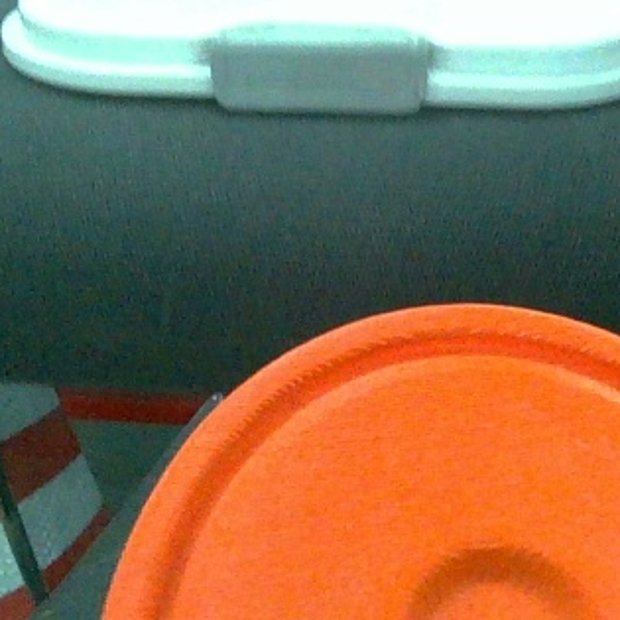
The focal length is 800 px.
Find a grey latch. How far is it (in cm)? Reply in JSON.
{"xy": [270, 67], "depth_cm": 24.4}
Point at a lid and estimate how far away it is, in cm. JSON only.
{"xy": [453, 504], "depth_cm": 6.3}
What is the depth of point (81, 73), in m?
0.254
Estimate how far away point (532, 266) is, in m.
0.207
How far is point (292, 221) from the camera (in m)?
0.213
